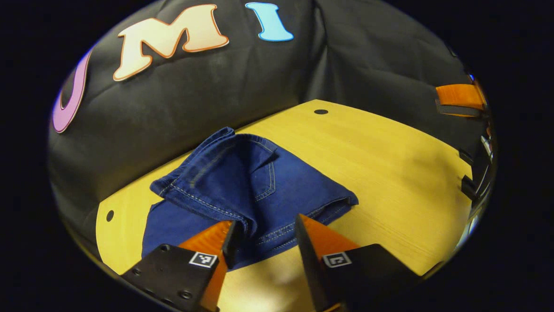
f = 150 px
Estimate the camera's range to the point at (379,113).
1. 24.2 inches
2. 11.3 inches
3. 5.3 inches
1. 24.2 inches
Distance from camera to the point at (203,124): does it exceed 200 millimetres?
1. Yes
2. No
1. Yes
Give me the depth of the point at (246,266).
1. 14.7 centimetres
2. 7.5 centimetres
1. 14.7 centimetres
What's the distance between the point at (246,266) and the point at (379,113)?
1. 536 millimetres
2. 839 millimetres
2. 839 millimetres
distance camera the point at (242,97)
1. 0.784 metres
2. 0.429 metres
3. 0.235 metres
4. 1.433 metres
2. 0.429 metres
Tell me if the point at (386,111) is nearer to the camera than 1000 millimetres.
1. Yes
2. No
1. Yes
